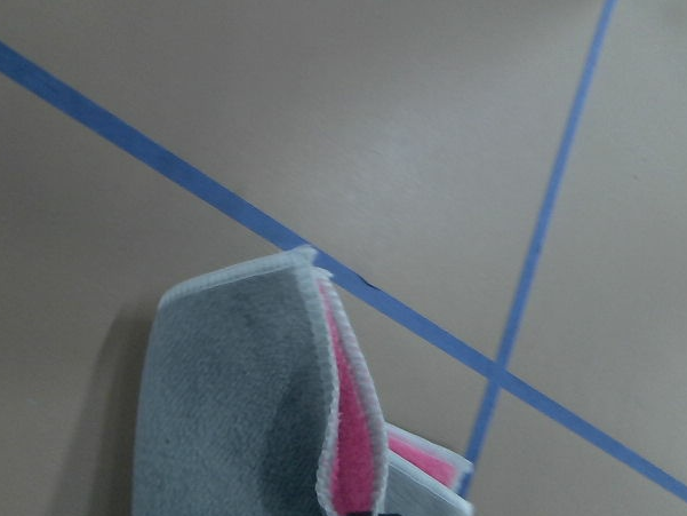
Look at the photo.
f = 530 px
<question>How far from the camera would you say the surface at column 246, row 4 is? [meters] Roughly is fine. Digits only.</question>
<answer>0.25</answer>
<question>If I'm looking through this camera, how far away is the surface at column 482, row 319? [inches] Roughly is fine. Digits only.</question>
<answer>12</answer>
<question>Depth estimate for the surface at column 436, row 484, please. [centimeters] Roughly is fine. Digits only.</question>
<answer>23</answer>
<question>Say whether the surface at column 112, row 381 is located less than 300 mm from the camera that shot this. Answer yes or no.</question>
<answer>Yes.</answer>
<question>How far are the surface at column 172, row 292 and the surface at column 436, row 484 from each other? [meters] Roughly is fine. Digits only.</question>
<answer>0.14</answer>
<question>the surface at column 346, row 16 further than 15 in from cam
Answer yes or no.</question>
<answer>No.</answer>
